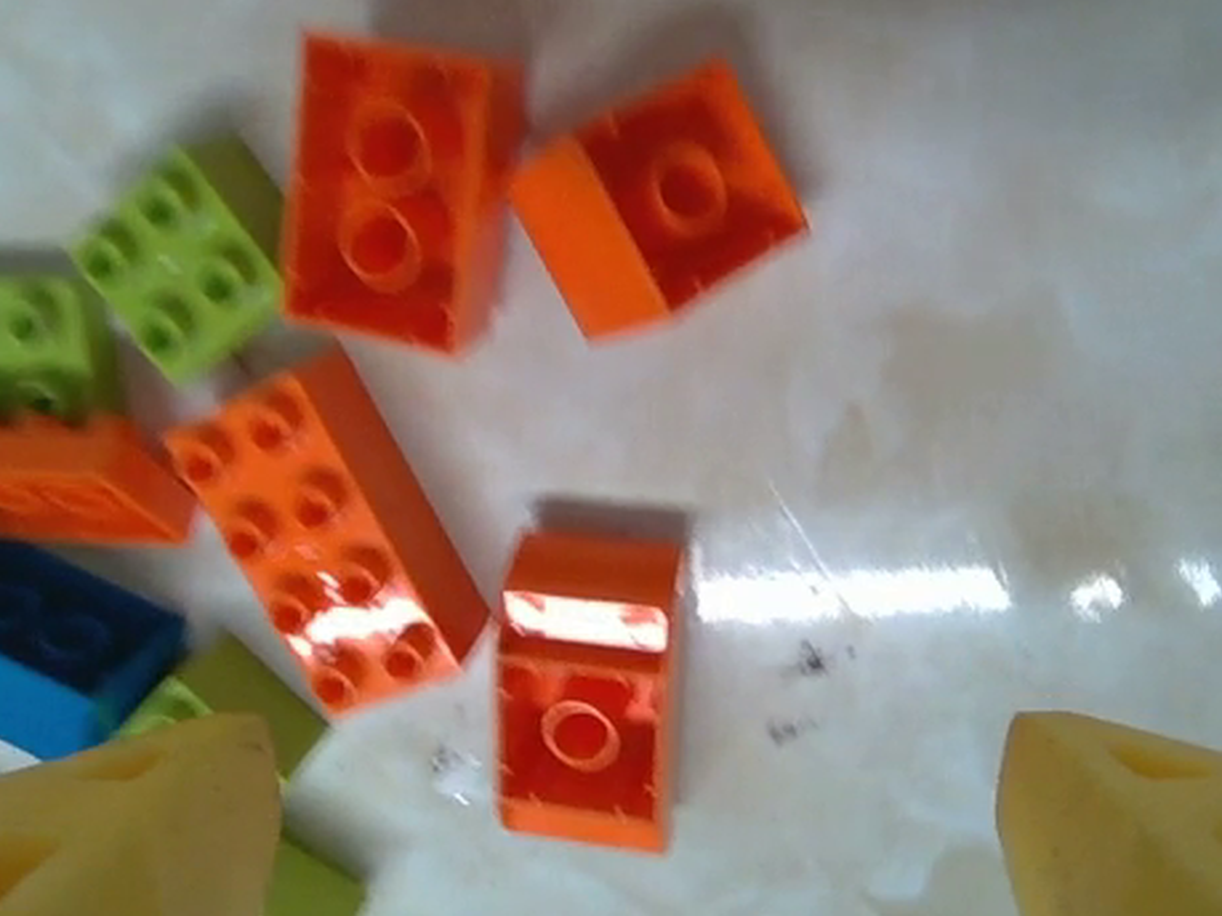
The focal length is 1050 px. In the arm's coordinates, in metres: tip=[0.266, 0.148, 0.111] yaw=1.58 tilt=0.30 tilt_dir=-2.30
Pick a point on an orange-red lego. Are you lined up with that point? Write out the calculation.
Orange-red lego: at (408, 131)
Going straight down, the gripper lands at: (757, 426)
Gap right in the image ≈ -0.056 m
Gap up in the image ≈ 0.053 m
Image right, in the arm's axes = (cos(yaw), sin(yaw)) = (cos(1.58), sin(1.58)) = (-0.009, 1.000)
Image up, in the arm's axes = (-sin(yaw), cos(yaw)) = (-1.000, -0.009)
Move = gap right × image right + gap up × image up = -0.056 × (-0.009, 1.000) + 0.053 × (-1.000, -0.009) = (-0.052, -0.056) m
Goal = tip + move = (0.266, 0.148) + (-0.052, -0.056) = (0.214, 0.092) m
Length of the move = √((-0.052)² + (-0.056)²) = 0.076 m
Lined up (within 0.02 m)? 0.076 ≥ 0.02, so no
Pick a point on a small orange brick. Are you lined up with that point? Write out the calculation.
Small orange brick: at (30, 477)
Going straight down, the gripper lands at: (757, 426)
Gap right in the image ≈ -0.127 m
Gap up in the image ≈ -0.008 m
Image right, in the arm's axes = (cos(yaw), sin(yaw)) = (cos(1.58), sin(1.58)) = (-0.009, 1.000)
Image up, in the arm's axes = (-sin(yaw), cos(yaw)) = (-1.000, -0.009)
Move = gap right × image right + gap up × image up = -0.127 × (-0.009, 1.000) + (-0.008) × (-1.000, -0.009) = (0.009, -0.127) m
Goal = tip + move = (0.266, 0.148) + (0.009, -0.127) = (0.275, 0.021) m
Length of the move = √(0.009² + (-0.127)²) = 0.127 m
Lined up (within 0.02 m)? 0.127 ≥ 0.02, so no
